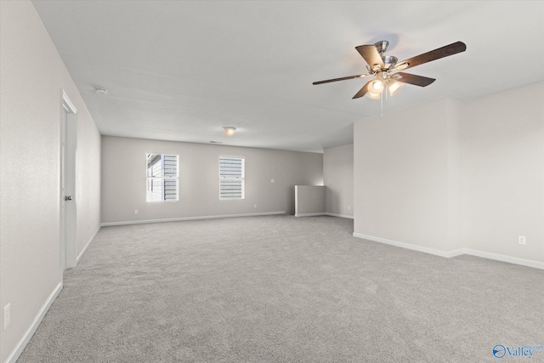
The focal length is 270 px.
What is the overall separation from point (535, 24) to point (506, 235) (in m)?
2.74

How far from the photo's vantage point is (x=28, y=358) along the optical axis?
1612 millimetres

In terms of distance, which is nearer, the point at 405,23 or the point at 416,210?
the point at 405,23

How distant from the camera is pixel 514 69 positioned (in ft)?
9.88

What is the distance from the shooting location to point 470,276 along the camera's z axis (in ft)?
10.0

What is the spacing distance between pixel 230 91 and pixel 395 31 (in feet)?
6.99

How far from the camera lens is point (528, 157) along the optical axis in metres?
3.48

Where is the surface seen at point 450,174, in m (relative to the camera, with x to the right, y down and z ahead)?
(2.58, -0.10, 3.92)

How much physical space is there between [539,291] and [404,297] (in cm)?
140

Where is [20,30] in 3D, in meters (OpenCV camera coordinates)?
(-1.60, -0.97, 1.73)

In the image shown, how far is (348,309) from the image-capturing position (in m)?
2.25

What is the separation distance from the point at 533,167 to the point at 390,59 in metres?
2.56

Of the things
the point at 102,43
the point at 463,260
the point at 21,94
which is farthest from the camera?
the point at 463,260

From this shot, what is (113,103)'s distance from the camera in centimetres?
416

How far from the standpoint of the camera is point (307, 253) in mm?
4078

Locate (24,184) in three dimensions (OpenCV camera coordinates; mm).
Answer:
(-1597, 22, 1748)

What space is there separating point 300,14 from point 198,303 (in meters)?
2.49

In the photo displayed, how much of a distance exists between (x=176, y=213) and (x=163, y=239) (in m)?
2.64

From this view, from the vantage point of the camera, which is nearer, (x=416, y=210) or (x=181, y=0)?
(x=181, y=0)

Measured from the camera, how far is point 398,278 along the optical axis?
9.80 ft

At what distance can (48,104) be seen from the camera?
90.7 inches

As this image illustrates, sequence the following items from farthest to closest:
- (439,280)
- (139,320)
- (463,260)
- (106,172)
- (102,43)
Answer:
(106,172) > (463,260) > (439,280) > (102,43) > (139,320)

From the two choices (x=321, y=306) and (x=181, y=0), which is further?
(x=321, y=306)
